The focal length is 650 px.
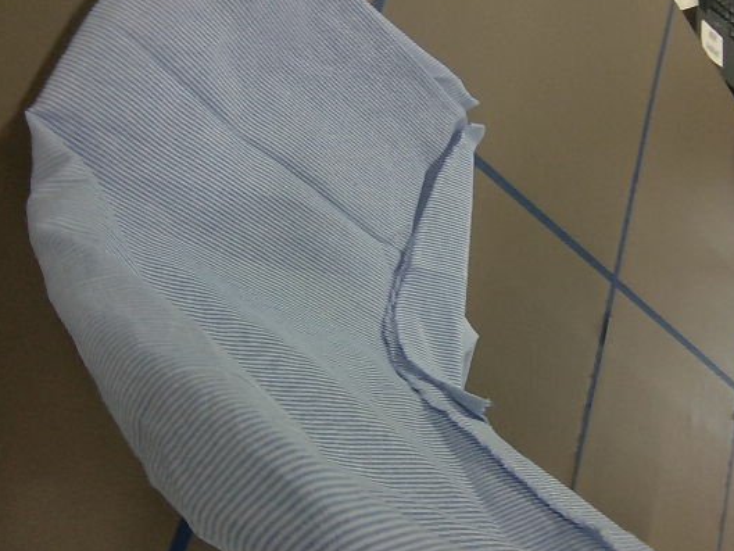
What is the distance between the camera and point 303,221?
0.433 m

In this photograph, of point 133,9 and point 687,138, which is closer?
point 133,9

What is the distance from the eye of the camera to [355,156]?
0.457 metres

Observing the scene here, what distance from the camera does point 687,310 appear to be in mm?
829

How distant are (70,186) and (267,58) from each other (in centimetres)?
15.3

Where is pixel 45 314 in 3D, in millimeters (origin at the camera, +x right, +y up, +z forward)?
(-162, -20, 331)

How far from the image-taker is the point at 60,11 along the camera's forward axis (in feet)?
1.121

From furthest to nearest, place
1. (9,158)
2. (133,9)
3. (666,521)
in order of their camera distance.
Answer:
1. (666,521)
2. (133,9)
3. (9,158)

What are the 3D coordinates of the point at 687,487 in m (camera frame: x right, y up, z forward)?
(0.421, -0.279, 0.823)

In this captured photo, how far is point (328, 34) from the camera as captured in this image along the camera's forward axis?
1.457 ft

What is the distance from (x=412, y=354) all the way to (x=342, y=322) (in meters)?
0.064

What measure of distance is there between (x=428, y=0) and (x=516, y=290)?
25.9cm

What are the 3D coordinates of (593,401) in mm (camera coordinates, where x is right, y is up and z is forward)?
(240, -134, 674)

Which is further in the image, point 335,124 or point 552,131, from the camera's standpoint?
point 552,131

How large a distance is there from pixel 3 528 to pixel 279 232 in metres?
0.219

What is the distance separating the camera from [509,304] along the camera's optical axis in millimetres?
583

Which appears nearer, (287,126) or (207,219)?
(207,219)

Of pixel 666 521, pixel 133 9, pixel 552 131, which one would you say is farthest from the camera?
pixel 666 521

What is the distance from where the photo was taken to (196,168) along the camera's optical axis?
1.265ft

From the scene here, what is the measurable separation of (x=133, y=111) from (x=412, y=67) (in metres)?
0.215

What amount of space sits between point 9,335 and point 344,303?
0.208 meters

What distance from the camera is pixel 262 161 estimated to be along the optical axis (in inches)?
16.29

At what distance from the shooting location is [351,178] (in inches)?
17.94
